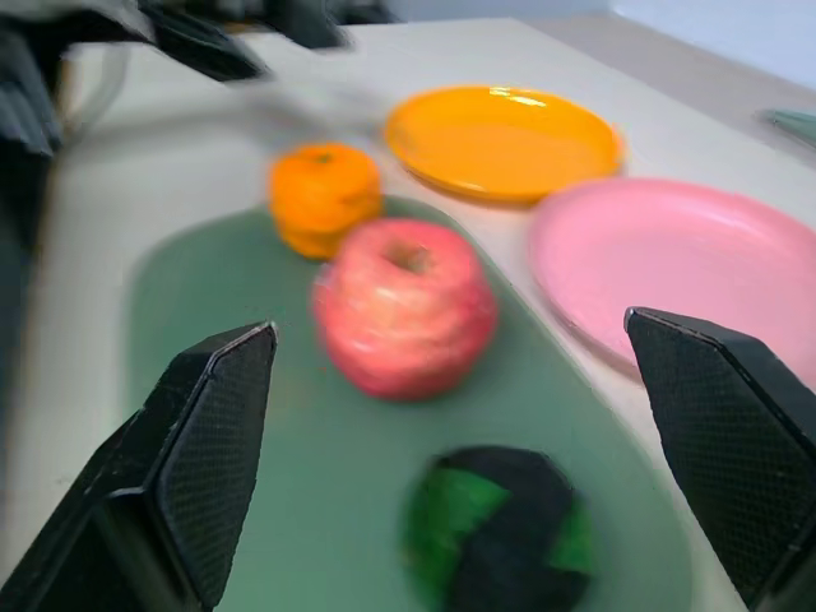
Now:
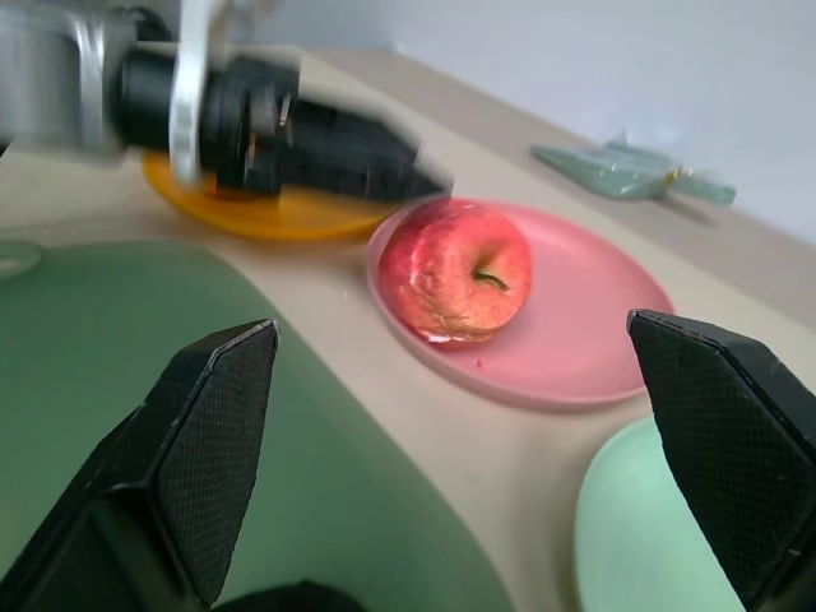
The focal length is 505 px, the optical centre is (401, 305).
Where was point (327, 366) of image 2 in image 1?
[526, 311]
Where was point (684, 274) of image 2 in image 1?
out of view
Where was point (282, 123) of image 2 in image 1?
moved
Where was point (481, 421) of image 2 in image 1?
hidden
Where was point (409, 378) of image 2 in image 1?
[602, 331]
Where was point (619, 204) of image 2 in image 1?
out of view
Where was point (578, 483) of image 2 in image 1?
hidden
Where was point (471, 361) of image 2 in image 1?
hidden
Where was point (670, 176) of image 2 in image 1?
out of view
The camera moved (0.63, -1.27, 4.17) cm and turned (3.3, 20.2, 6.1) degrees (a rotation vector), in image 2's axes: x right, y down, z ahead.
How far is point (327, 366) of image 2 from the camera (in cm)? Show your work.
Match in image 1: (526, 311)
Lens distortion: small
With the camera's turn undone = (526, 311) rotated by (-3.3, -20.2, -6.1) degrees = (347, 336)
Shift in y = 336 − 366 = -30 px
Pixels from centre = 336 − 305 = 31 px
Depth = (focal length × move down − pixels from centre × move ahead) ÷ shift = (505 × (-1.27) − 31 × 4.17) ÷ (-30) = (-641.35 − 129.27) ÷ (-30) = -770.62 ÷ (-30) = 25.7 cm
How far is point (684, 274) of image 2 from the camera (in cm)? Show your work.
Match in image 1: out of view, so can't triangulate
Depth by eye ≈ 42.5 cm
